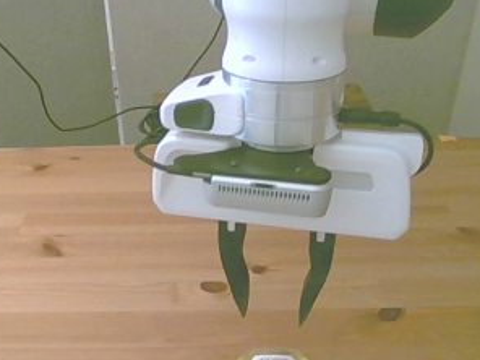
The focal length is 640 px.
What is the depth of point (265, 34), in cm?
41.0
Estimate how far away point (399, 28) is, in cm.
48.1
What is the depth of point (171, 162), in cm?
49.6
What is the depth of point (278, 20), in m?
0.401
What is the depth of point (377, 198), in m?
0.460
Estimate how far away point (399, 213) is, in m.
0.459
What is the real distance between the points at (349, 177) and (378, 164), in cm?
2.3
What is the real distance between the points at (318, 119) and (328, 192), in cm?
6.2
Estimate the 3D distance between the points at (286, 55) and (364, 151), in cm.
9.2
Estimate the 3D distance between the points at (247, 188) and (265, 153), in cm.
4.2
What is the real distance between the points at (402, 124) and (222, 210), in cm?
14.8
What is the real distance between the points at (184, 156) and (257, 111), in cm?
8.4
